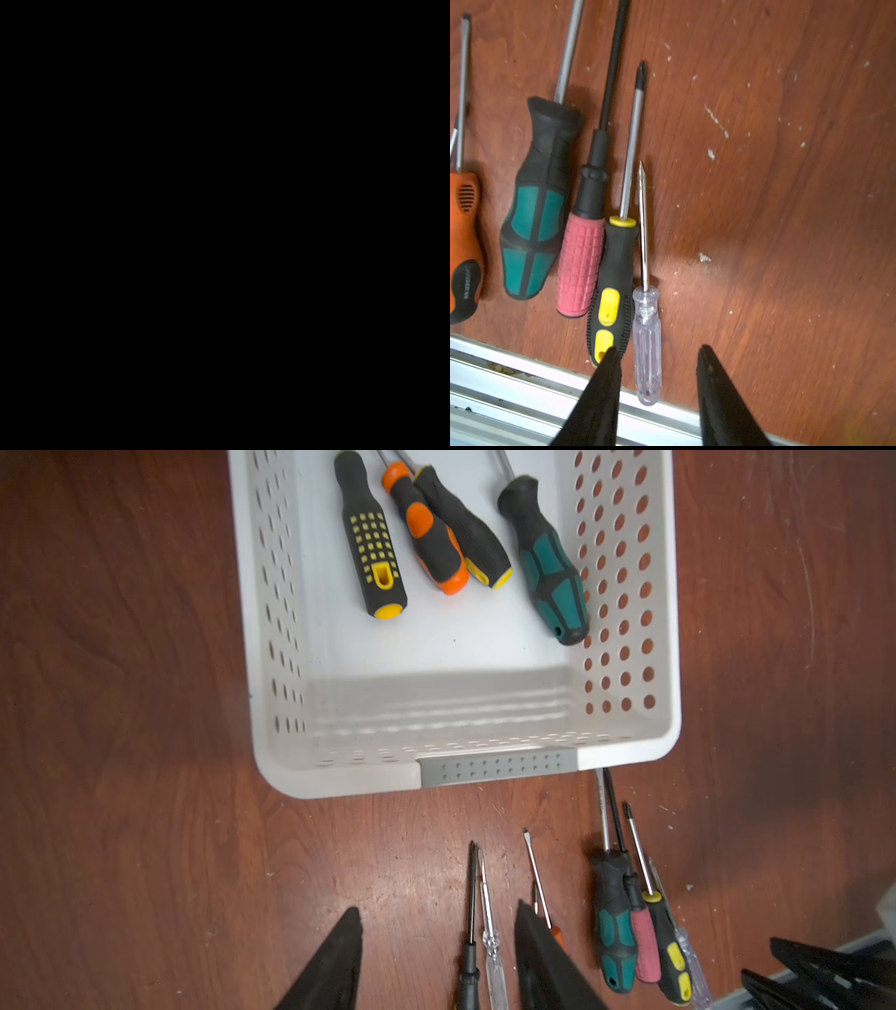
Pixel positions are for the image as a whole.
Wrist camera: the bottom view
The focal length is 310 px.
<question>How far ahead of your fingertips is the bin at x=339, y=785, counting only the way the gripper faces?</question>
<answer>~4.9 cm.</answer>
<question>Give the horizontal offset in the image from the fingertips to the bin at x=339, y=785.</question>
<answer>Left 4.2 cm.</answer>
